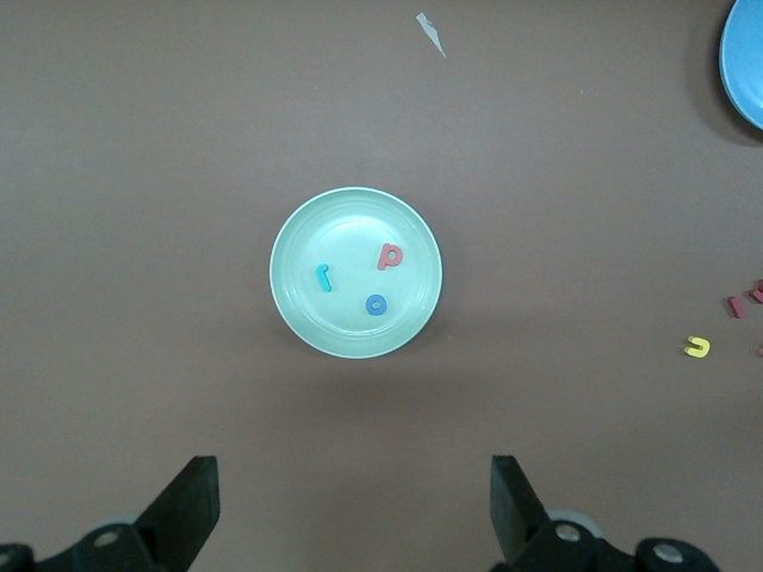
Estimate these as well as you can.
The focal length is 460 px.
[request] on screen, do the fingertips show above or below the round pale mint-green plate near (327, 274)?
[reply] below
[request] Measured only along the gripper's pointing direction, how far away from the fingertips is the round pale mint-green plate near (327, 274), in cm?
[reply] about 39.1 centimeters
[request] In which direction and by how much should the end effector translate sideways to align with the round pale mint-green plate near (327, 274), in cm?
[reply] 5.9 centimeters to the left
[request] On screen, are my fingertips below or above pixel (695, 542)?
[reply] above
